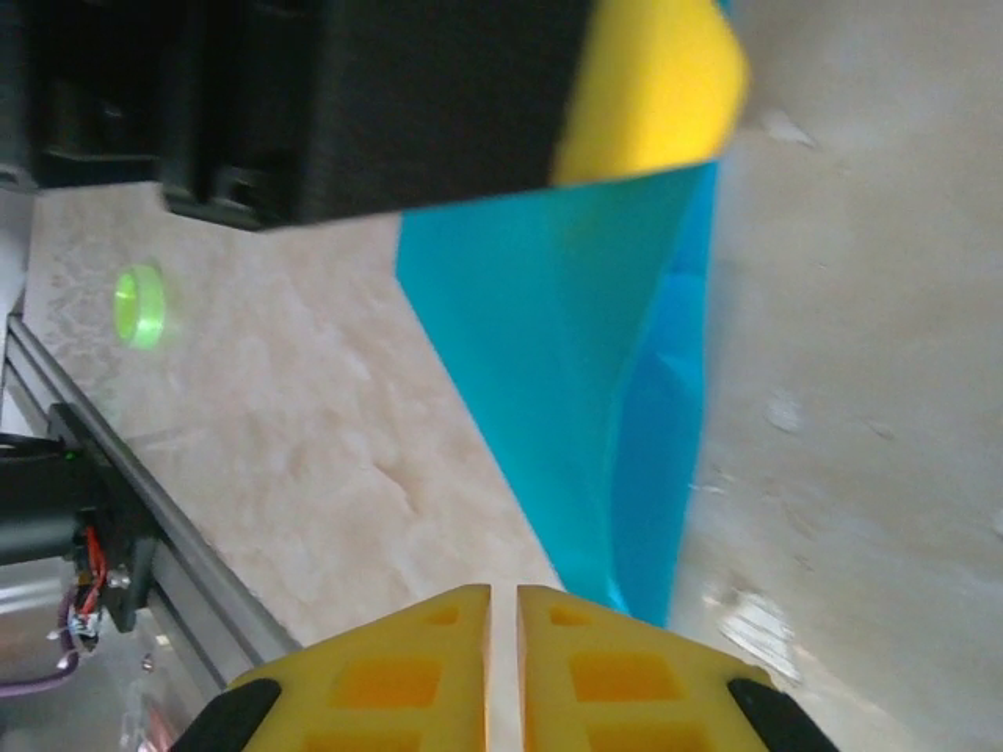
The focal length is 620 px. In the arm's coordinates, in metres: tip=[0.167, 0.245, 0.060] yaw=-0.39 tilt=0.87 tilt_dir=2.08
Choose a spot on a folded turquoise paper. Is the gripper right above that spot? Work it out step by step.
Folded turquoise paper: pixel (580, 361)
Spot straight below the gripper: (665, 557)
Error right in the image: about -0.021 m
Error up in the image: about 0.043 m
Image right, in the arm's axes = (cos(yaw), sin(yaw)) = (cos(-0.39), sin(-0.39)) = (0.925, -0.380)
Image up, in the arm's axes = (-sin(yaw), cos(yaw)) = (0.380, 0.925)
Move = error right * image right + error up * image up = -0.021 * (0.925, -0.380) + 0.043 * (0.380, 0.925) = (-0.003, 0.048) m
Goal = tip + move = (0.167, 0.245) + (-0.003, 0.048) = (0.164, 0.293) m
Length of the move = sqrt((-0.003)^2 + 0.048^2) = 0.048 m
Lined up (within 0.02 m)? 0.048 >= 0.02, so no
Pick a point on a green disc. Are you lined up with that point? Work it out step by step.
Green disc: pixel (140, 304)
Spot straight below the gripper: (665, 557)
Error right in the image: about -0.292 m
Error up in the image: about 0.087 m
Image right, in the arm's axes = (cos(yaw), sin(yaw)) = (cos(-0.39), sin(-0.39)) = (0.925, -0.380)
Image up, in the arm's axes = (-sin(yaw), cos(yaw)) = (0.380, 0.925)
Move = error right * image right + error up * image up = -0.292 * (0.925, -0.380) + 0.087 * (0.380, 0.925) = (-0.237, 0.191) m
Goal = tip + move = (0.167, 0.245) + (-0.237, 0.191) = (-0.070, 0.436) m
Length of the move = sqrt((-0.237)^2 + 0.191^2) = 0.304 m
Lined up (within 0.02 m)? 0.304 >= 0.02, so no
